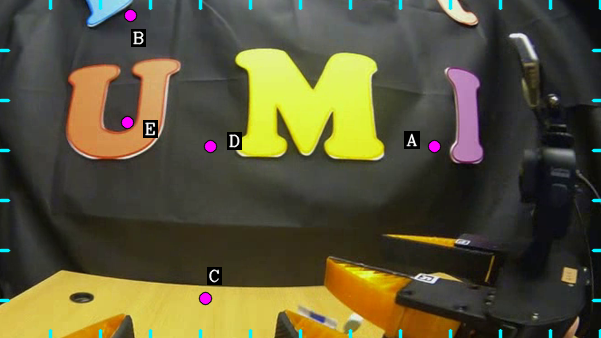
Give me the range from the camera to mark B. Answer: 582 mm
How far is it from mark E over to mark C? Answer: 458 mm
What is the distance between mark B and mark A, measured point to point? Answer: 870 mm
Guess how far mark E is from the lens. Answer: 546 mm
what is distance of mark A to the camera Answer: 693 mm
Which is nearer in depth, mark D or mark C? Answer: Mark C
